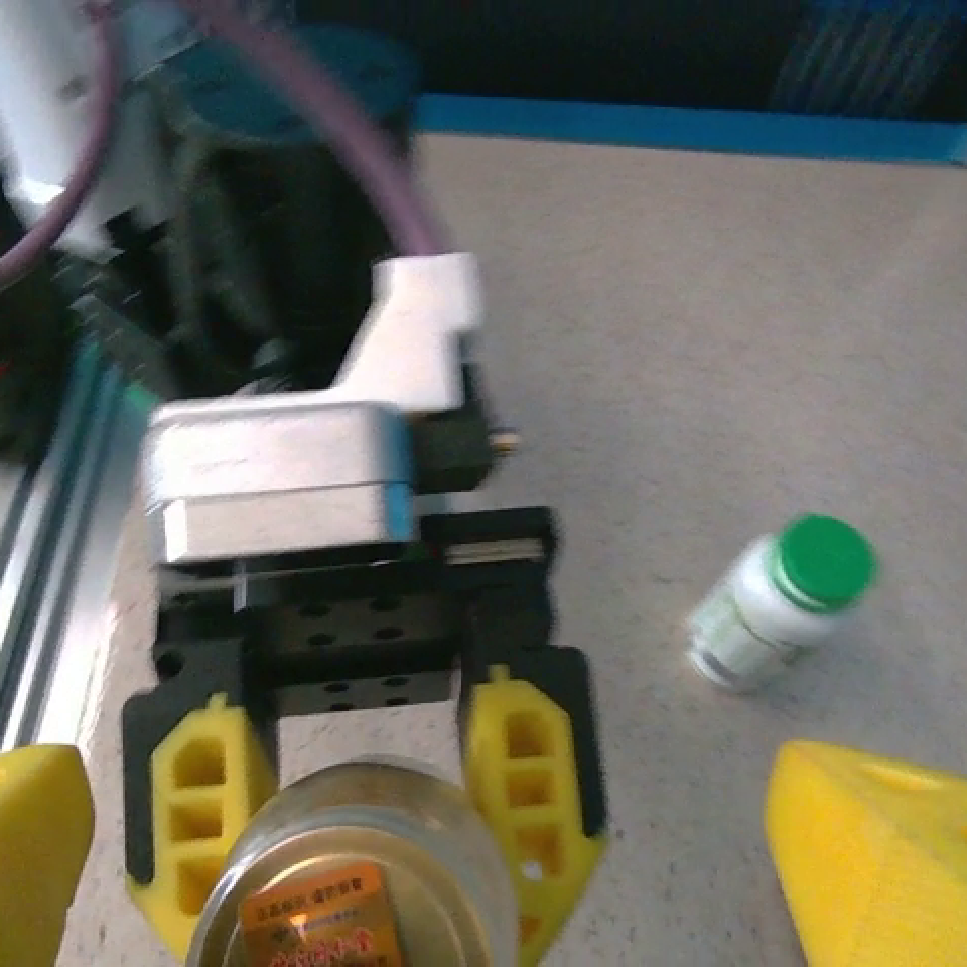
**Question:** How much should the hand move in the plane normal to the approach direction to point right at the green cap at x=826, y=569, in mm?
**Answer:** Move the gripper 164 mm to the right and 97 mm down.

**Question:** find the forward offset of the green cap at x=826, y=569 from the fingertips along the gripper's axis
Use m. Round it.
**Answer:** The green cap at x=826, y=569 is 0.20 m ahead.

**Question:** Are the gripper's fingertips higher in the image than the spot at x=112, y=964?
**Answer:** Yes.

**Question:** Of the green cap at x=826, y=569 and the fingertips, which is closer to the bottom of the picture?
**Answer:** The fingertips are closer to the bottom edge than the green cap at x=826, y=569.

